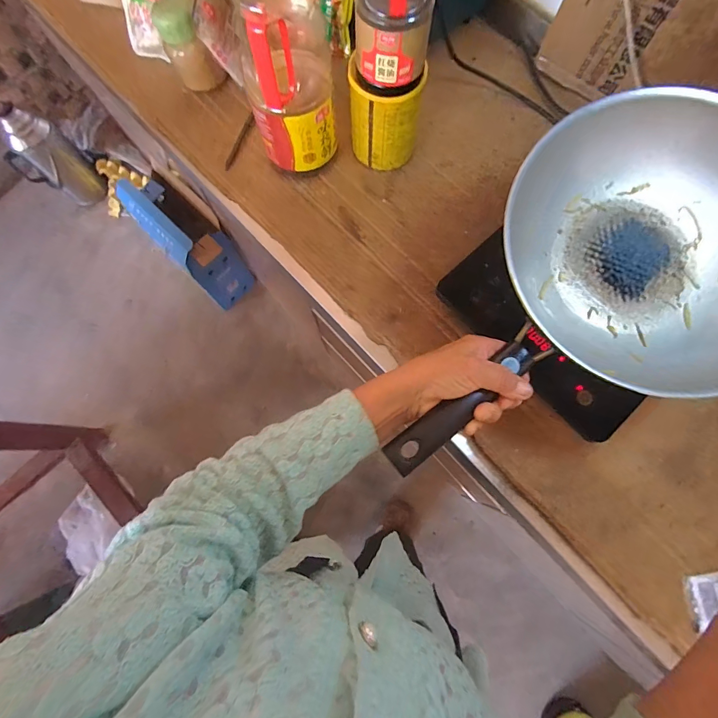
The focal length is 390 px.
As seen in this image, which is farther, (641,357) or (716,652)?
(641,357)

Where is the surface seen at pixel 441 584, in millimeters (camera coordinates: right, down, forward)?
(249, 673, 1178)

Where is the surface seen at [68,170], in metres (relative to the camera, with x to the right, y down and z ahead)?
(-0.913, -0.596, 1.238)

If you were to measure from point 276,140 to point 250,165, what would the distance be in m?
0.10

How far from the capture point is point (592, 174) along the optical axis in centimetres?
44.6

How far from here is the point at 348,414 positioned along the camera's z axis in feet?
1.12

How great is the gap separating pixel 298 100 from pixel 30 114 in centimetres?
104.3

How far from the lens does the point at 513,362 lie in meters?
0.36

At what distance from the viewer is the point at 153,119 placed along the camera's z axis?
0.62m

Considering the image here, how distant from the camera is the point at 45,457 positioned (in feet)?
3.66

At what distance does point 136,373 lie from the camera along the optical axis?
1313 millimetres

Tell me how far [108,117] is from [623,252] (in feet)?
5.14

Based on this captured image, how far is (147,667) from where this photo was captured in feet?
0.63

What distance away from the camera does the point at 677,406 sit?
52.1 centimetres

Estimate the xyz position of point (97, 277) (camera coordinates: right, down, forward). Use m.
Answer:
(-0.898, -0.283, 1.357)

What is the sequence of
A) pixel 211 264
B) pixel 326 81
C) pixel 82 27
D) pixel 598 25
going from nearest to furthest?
pixel 326 81, pixel 598 25, pixel 82 27, pixel 211 264

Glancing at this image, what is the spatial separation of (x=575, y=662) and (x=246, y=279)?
1.50 meters

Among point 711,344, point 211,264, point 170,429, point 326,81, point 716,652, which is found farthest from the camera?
point 170,429

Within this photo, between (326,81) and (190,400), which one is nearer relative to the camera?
(326,81)

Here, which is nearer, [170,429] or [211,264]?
[211,264]

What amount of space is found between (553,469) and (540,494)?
38mm

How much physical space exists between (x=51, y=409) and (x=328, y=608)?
4.294ft

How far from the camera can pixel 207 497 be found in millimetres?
314
